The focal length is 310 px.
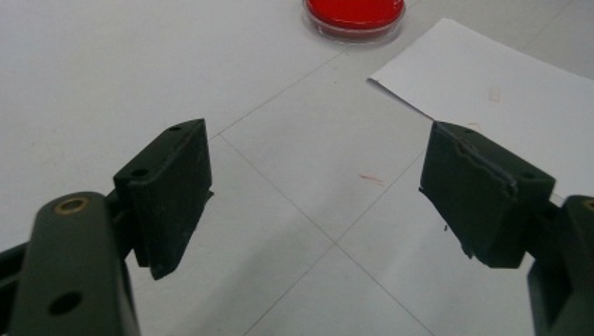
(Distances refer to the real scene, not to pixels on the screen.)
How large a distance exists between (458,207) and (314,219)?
0.246 feet

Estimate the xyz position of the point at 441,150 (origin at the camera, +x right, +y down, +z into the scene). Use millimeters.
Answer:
(45, -6, 95)

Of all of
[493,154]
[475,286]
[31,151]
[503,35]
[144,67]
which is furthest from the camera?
[503,35]

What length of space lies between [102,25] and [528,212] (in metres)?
0.292

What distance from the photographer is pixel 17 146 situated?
0.562 ft

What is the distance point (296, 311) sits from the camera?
0.127 m

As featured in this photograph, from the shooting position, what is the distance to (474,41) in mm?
231

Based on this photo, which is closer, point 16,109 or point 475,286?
point 475,286

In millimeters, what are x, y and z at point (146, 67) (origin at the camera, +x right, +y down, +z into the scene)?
(-105, -70, 210)

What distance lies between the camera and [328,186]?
0.160 metres

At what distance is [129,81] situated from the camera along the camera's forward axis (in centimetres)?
20.2

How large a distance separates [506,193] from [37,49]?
295mm

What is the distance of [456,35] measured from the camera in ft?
0.768

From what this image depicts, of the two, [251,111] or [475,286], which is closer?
[475,286]

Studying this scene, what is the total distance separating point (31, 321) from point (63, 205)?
0.109ft

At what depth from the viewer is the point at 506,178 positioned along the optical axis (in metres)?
0.070

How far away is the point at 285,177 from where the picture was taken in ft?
0.536
